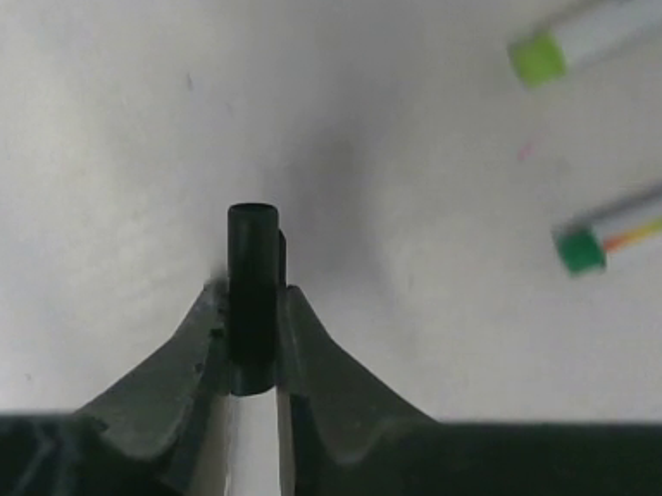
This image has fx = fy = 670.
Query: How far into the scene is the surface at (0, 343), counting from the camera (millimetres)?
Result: 171
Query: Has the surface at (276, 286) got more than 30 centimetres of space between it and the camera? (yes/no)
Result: No.
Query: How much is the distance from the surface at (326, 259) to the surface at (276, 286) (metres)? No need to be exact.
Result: 0.03
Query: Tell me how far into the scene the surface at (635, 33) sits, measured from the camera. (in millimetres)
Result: 143
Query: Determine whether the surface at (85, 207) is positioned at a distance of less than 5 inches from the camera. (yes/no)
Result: No.
